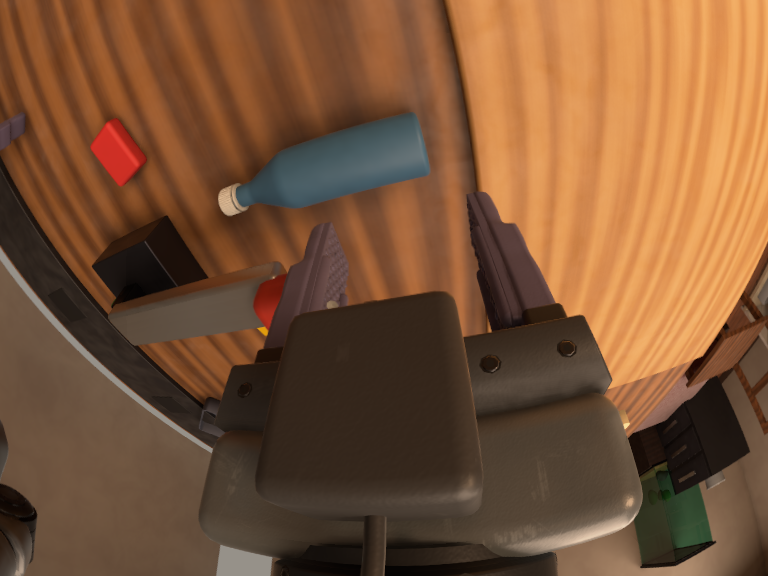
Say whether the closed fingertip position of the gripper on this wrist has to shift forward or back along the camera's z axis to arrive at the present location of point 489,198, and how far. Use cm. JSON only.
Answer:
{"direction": "back", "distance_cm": 2.3}

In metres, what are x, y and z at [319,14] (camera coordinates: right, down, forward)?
(-0.048, -0.205, 0.183)

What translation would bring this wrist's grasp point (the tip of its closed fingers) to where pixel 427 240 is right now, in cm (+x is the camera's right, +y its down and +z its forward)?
(3.4, -2.1, 17.1)

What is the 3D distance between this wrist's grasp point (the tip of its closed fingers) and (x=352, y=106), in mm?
148

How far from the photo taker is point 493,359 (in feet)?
0.22

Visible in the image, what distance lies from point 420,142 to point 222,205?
174mm

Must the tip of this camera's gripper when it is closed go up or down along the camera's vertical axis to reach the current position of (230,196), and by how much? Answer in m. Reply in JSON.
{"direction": "up", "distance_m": 0.051}

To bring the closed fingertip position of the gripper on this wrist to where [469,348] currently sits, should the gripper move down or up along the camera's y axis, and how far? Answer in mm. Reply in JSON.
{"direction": "down", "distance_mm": 41}

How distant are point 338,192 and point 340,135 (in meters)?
0.04

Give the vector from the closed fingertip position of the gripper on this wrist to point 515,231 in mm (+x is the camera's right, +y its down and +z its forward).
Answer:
(38, 7, -44)

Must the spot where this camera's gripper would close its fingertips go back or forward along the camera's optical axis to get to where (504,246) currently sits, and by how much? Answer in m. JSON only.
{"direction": "back", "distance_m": 0.049}

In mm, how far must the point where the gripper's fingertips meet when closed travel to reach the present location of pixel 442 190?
153

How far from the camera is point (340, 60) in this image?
0.21 meters

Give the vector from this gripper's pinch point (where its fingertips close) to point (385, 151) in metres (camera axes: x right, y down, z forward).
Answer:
(-0.008, -0.068, 0.060)

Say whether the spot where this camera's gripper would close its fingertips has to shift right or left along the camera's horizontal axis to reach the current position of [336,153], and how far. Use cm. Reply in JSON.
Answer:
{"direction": "left", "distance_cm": 4.3}

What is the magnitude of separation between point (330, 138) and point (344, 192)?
4.3cm

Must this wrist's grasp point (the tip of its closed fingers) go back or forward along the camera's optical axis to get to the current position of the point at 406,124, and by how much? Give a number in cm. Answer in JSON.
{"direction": "forward", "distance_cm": 5.5}

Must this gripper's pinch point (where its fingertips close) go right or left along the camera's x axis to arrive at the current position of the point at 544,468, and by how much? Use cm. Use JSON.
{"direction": "right", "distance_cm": 1.9}

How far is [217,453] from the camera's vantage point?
0.06 m

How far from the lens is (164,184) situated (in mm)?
276
